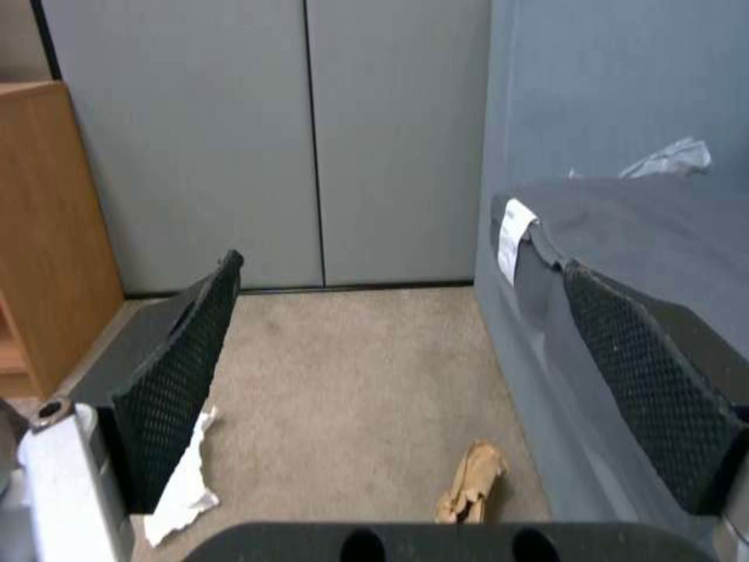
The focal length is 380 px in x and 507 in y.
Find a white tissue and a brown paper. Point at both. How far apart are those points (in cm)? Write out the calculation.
White tissue: at (186, 496), depth ≈ 56.4 cm
Brown paper: at (482, 465), depth ≈ 52.2 cm
Gap across the image ≈ 42.9 cm
Depth gap = 56.4 - 52.2 = 4.2 cm
Distance = sqrt(gap across the image^2 + depth gap^2) = sqrt(42.9^2 + 4.2^2) = 43.1 cm
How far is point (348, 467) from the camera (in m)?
0.613
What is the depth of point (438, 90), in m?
0.832
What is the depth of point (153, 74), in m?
0.824
